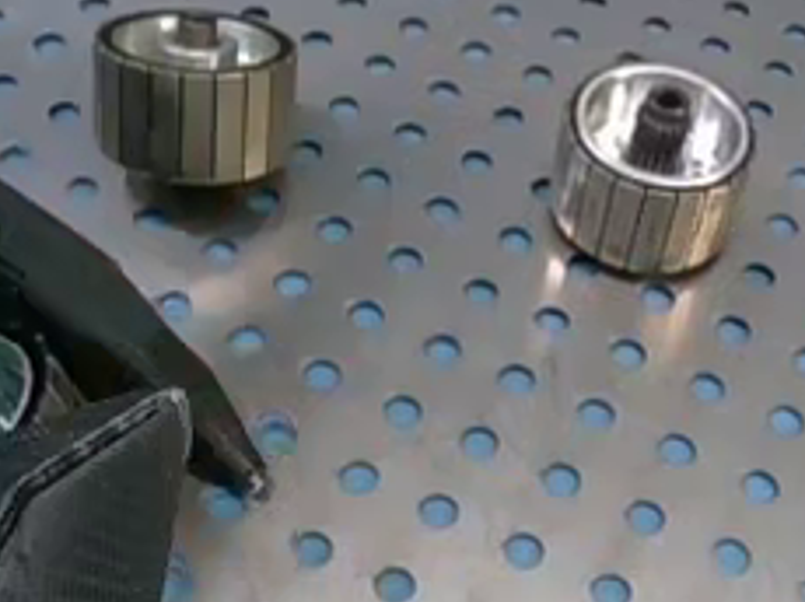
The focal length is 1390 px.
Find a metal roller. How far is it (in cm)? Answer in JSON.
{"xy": [190, 85], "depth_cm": 23.9}
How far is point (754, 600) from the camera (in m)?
0.217
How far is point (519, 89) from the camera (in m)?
0.289
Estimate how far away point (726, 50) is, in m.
0.307
